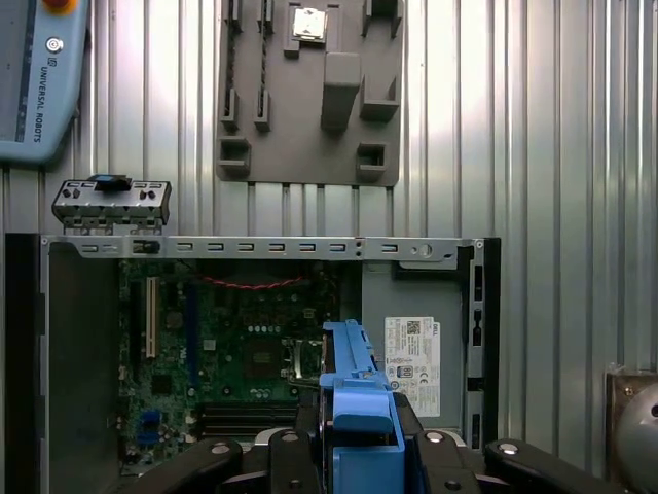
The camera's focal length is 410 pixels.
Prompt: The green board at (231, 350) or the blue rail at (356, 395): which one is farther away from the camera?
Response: The green board

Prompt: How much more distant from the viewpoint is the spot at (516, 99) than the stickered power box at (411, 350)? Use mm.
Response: 164mm

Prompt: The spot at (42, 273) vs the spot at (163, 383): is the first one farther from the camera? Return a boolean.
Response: False

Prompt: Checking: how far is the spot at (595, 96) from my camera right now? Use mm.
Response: 479mm

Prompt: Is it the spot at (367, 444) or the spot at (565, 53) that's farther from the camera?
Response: The spot at (565, 53)

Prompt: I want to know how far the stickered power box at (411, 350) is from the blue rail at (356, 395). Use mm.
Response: 196mm

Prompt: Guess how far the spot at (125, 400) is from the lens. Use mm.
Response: 444mm

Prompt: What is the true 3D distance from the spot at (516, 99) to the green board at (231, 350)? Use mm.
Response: 439mm

